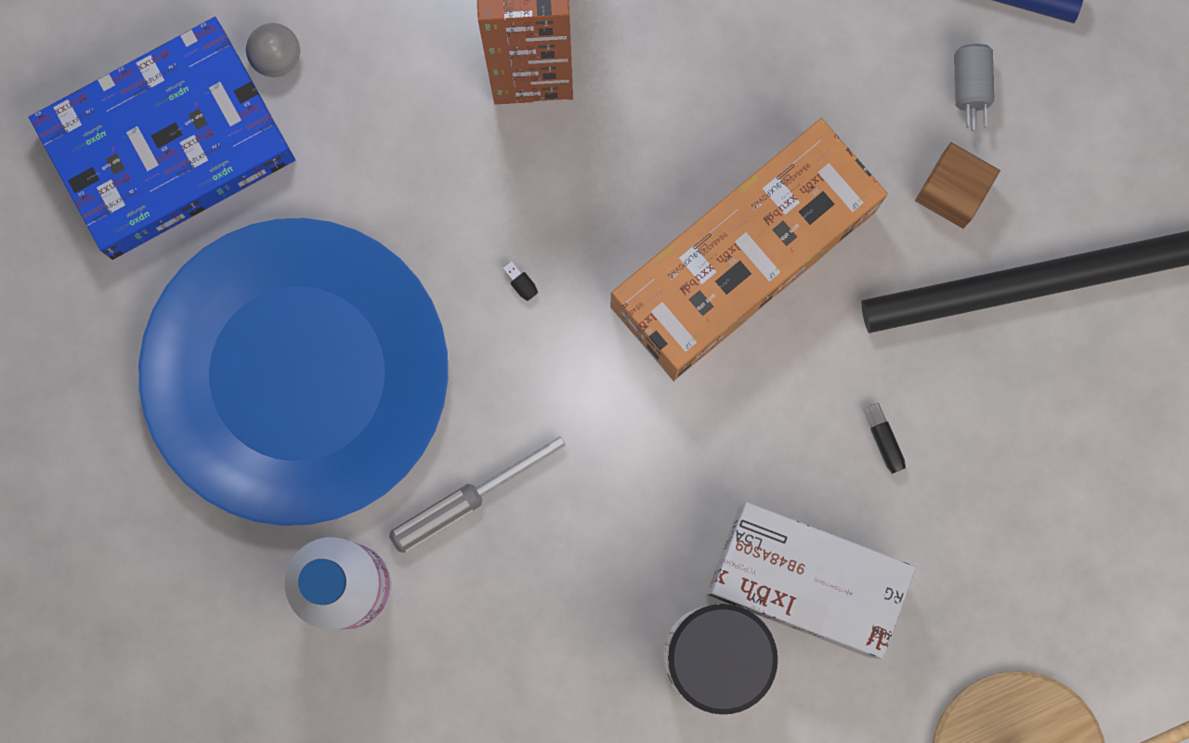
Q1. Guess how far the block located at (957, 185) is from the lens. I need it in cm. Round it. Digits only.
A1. 152

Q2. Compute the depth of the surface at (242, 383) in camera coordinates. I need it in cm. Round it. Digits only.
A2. 154

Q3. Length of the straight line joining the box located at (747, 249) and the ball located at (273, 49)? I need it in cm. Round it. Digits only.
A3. 38

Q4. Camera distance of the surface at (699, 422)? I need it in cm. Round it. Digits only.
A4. 154

